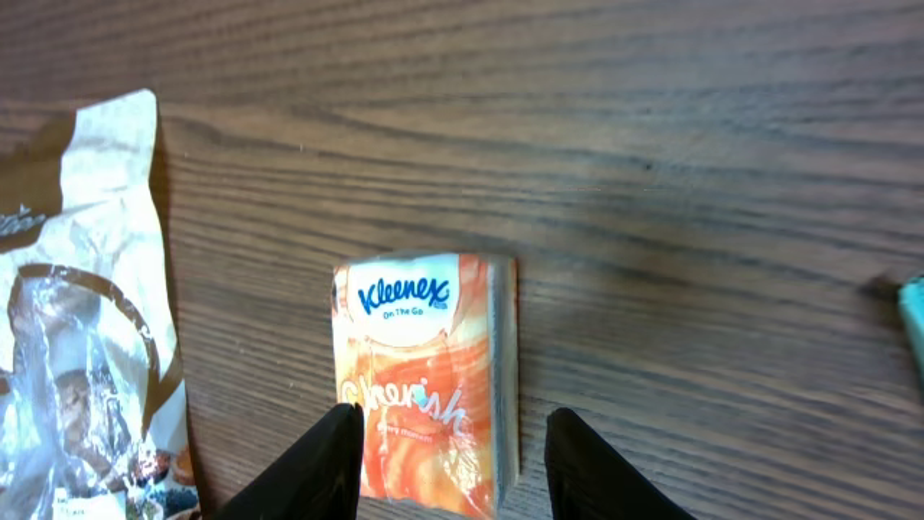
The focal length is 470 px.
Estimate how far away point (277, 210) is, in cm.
18.0
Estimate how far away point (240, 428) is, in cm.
19.3
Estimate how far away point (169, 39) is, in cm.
19.4
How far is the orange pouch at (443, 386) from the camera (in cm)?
14.3
